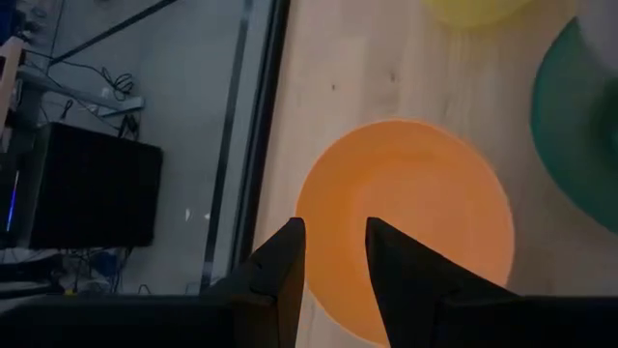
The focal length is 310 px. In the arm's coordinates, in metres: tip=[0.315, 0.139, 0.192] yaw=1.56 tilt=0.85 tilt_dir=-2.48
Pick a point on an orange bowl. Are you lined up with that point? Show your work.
Orange bowl: pixel (398, 173)
Spot straight below the gripper: (458, 251)
Error right in the image ≈ -0.043 m
Error up in the image ≈ 0.074 m
Image right, in the arm's axes = (cos(yaw), sin(yaw)) = (cos(1.56), sin(1.56)) = (0.011, 1.000)
Image up, in the arm's axes = (-sin(yaw), cos(yaw)) = (-1.000, 0.011)
Move = error right × image right + error up × image up = -0.043 × (0.011, 1.000) + 0.074 × (-1.000, 0.011) = (-0.074, -0.042) m
New position = tip + move = (0.315, 0.139) + (-0.074, -0.042) = (0.241, 0.097) m
Distance to move = √((-0.074)² + (-0.042)²) = 0.085 m
Lined up (within 0.02 m)? 0.085 ≥ 0.02, so no
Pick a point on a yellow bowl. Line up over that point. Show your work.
Yellow bowl: pixel (464, 14)
Spot straight below the gripper: (458, 251)
Error right in the image ≈ 0.036 m
Error up in the image ≈ 0.211 m
Image right, in the arm's axes = (cos(yaw), sin(yaw)) = (cos(1.56), sin(1.56)) = (0.011, 1.000)
Image up, in the arm's axes = (-sin(yaw), cos(yaw)) = (-1.000, 0.011)
Move = error right × image right + error up × image up = 0.036 × (0.011, 1.000) + 0.211 × (-1.000, 0.011) = (-0.211, 0.038) m
New position = tip + move = (0.315, 0.139) + (-0.211, 0.038) = (0.104, 0.177) m
Distance to move = √((-0.211)² + 0.038²) = 0.214 m
Already lined up (within 0.02 m)? 0.214 ≥ 0.02, so no
